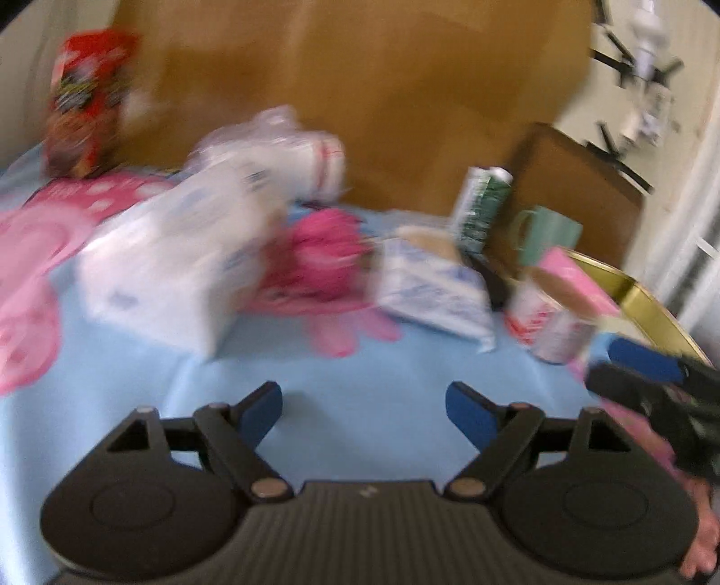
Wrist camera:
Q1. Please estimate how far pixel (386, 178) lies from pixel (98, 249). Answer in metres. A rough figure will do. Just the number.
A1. 0.42

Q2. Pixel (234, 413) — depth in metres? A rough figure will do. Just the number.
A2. 0.11

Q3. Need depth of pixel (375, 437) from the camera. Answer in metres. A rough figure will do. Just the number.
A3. 0.16

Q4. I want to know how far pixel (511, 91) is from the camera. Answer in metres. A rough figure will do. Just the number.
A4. 0.39

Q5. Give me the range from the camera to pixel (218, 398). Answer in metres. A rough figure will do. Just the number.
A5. 0.14

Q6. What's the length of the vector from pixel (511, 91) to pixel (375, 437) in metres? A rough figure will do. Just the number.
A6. 0.50

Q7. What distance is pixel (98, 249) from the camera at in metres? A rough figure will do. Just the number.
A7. 0.12

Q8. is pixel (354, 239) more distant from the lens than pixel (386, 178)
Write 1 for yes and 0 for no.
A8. 0

